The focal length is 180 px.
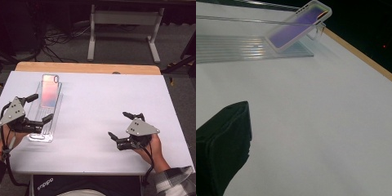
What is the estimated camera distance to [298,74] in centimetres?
33.4

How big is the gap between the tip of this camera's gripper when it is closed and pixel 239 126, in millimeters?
54

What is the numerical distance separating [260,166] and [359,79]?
283 millimetres

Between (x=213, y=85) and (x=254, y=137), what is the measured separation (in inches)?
4.14

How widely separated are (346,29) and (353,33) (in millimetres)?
68

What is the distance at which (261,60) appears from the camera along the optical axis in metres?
0.338

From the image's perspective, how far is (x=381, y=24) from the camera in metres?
1.380

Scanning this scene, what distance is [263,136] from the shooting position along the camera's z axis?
0.214 meters

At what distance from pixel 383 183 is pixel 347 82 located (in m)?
0.204

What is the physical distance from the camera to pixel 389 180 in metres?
0.206

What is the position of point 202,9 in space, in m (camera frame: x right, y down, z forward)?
(-0.208, -0.202, 0.422)

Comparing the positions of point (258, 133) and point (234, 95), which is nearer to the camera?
point (258, 133)

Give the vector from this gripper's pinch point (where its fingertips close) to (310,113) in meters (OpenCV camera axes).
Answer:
(0.006, 0.017, 0.151)

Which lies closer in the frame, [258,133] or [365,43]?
[258,133]

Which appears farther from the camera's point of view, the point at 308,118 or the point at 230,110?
the point at 308,118

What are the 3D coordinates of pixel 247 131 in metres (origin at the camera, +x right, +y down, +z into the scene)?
(-0.021, 0.016, 0.086)

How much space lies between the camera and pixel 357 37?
1.468 m

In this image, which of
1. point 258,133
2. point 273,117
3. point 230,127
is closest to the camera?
point 230,127

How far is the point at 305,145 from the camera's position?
21.9 centimetres

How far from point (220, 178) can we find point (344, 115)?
0.238 m

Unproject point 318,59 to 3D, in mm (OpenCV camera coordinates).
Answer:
(56, -89, 403)

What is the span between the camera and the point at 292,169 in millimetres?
191

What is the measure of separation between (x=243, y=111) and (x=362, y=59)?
50.3 cm

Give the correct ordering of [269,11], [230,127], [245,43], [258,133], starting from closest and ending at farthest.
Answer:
1. [230,127]
2. [258,133]
3. [245,43]
4. [269,11]

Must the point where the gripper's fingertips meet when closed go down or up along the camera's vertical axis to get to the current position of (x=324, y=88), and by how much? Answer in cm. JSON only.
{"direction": "up", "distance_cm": 2.4}

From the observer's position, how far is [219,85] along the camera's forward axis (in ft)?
0.862

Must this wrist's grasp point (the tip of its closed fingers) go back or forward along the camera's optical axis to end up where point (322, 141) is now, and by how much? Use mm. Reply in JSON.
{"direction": "forward", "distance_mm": 117}
